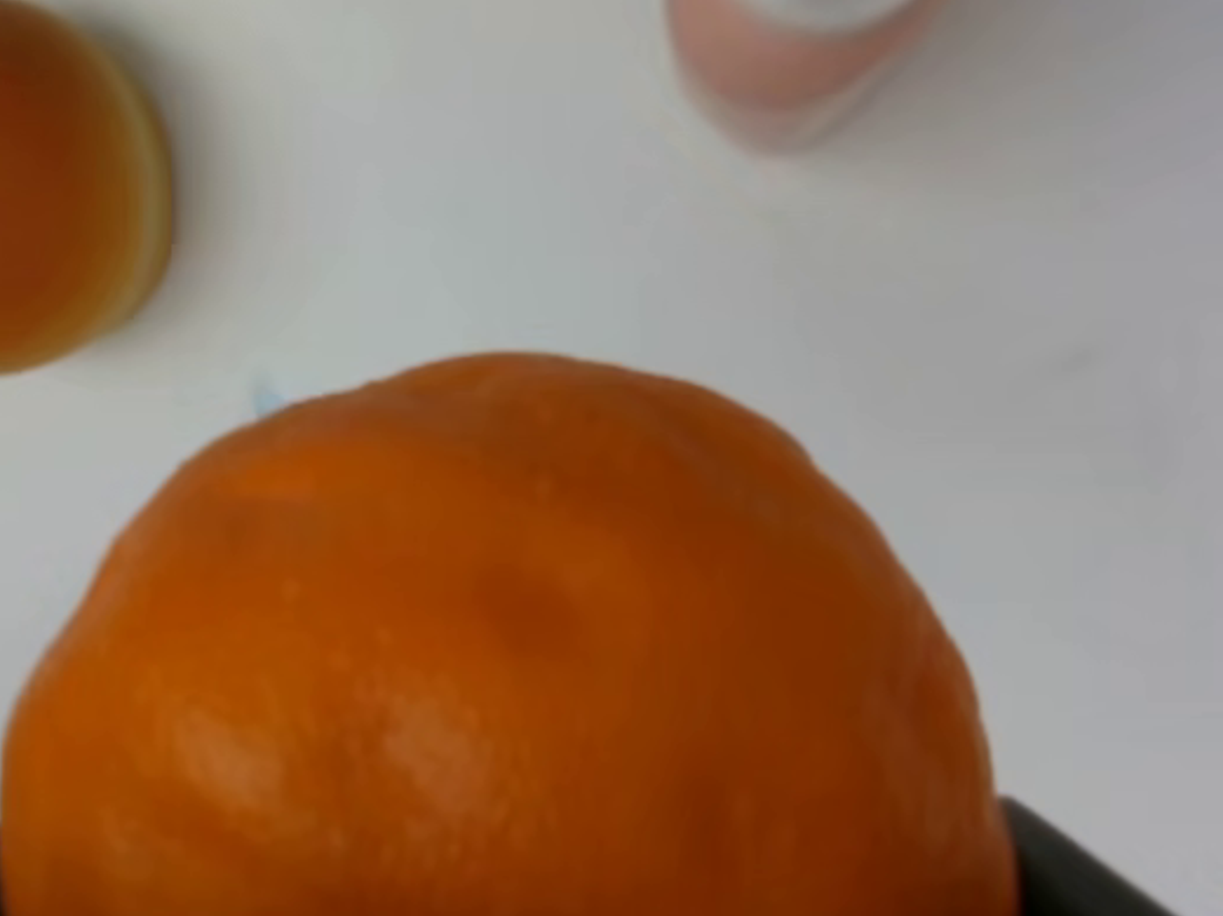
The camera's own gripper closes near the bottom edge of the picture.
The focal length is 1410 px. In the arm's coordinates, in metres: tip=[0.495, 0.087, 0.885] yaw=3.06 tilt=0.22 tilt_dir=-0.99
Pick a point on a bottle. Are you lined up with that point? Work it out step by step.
Bottle: at (787, 31)
Going straight down, the gripper lands at: (604, 487)
Offset right in the image ≈ 0.024 m
Offset up in the image ≈ 0.075 m
Image right, in the arm's axes = (cos(yaw), sin(yaw)) = (cos(3.06), sin(3.06)) = (-0.997, 0.082)
Image up, in the arm's axes = (-sin(yaw), cos(yaw)) = (-0.082, -0.997)
Move = offset right * image right + offset up * image up = 0.024 * (-0.997, 0.082) + 0.075 * (-0.082, -0.997) = (-0.030, -0.073) m
New position = tip + move = (0.495, 0.087) + (-0.030, -0.073) = (0.465, 0.014) m
Length of the move = sqrt((-0.030)^2 + (-0.073)^2) = 0.079 m
Lined up (within 0.02 m)? 0.079 >= 0.02, so no
